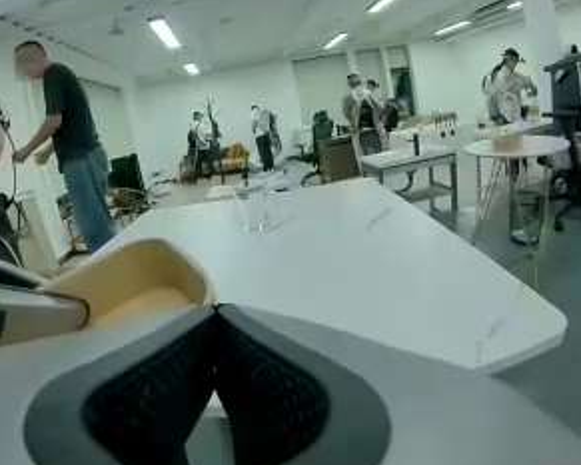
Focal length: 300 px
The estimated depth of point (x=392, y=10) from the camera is 4.282 metres.
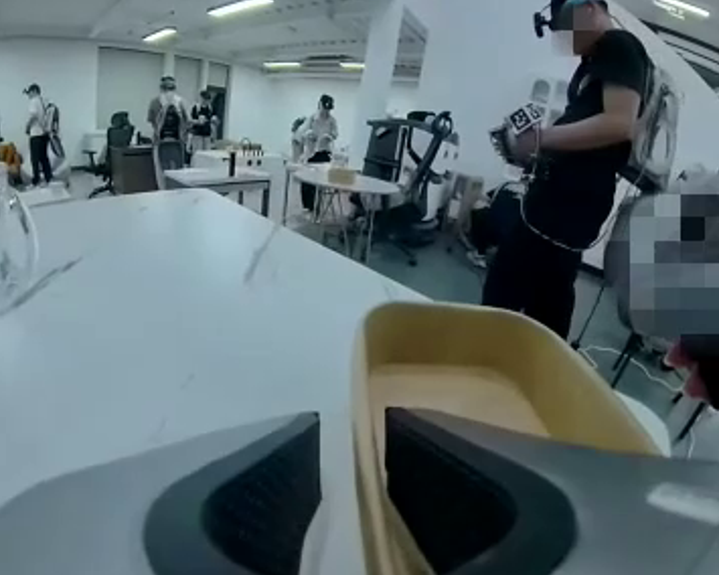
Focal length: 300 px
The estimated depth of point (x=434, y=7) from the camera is 2.894 metres.
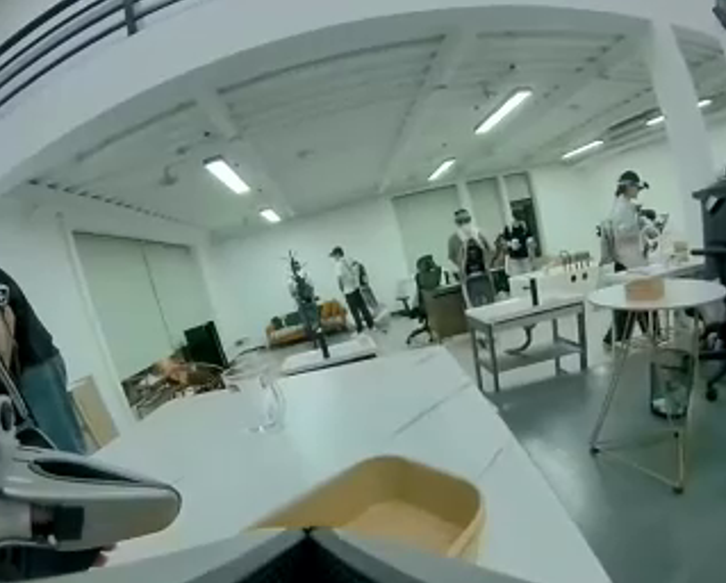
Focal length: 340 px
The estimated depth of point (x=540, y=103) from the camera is 4.231 metres.
